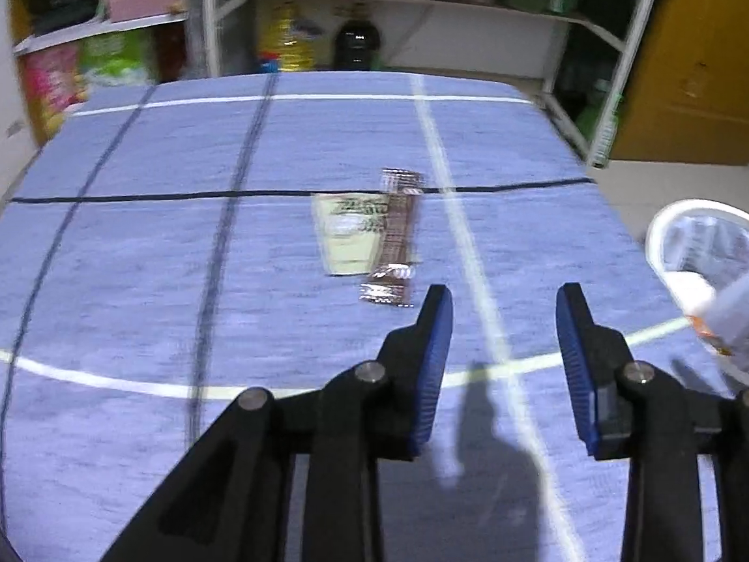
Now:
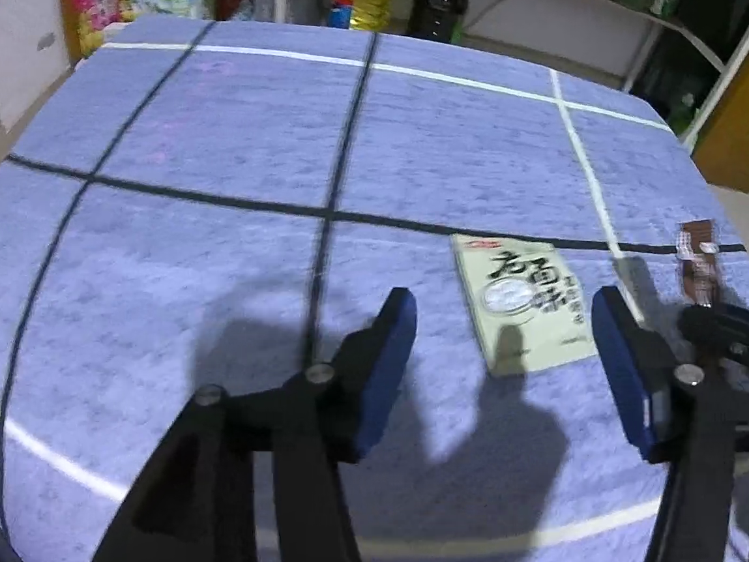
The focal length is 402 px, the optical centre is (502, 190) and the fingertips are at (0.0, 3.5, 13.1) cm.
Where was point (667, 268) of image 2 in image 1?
[494, 201]
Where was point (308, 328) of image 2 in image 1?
[217, 257]
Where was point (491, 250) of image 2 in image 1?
[336, 199]
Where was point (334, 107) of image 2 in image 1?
[240, 129]
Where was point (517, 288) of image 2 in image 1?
[350, 219]
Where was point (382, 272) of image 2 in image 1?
[266, 221]
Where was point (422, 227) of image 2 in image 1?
[296, 193]
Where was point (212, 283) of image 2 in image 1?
[157, 242]
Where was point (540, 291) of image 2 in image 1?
[366, 220]
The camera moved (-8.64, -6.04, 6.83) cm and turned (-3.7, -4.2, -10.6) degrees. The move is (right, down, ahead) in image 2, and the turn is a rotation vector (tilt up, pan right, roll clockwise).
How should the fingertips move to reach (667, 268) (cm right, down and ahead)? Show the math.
Same point in image 1: (494, 201)
Lens distortion: too large to triangulate
Depth ~ 24.1 cm
Right of the camera ~ 10.7 cm
Down from the camera ~ 5.0 cm
From the fingertips = (right, down, depth) - fingertips = (10.7, 5.0, 24.1) - (0.0, 3.5, 13.1) = (10.7, 1.5, 11.0) cm
Would the fingertips close on that exact spot? no
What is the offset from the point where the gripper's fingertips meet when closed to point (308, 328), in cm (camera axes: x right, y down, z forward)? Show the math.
Same point in image 1: (217, 257)
Lens distortion: too large to triangulate
Depth ~ 14.6 cm
Right of the camera ~ -8.1 cm
Down from the camera ~ 5.7 cm
From the fingertips = (right, down, depth) - fingertips = (-8.1, 5.7, 14.6) - (0.0, 3.5, 13.1) = (-8.1, 2.2, 1.5) cm
Would the fingertips close on that exact spot? no
